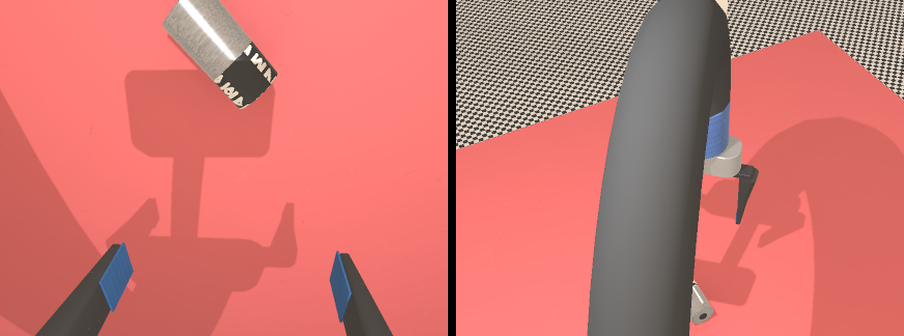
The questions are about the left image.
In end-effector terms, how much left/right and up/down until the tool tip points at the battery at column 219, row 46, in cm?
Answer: 0.7 cm to the left and 7.2 cm up.
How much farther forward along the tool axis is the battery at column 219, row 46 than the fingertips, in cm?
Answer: 5.2 cm.
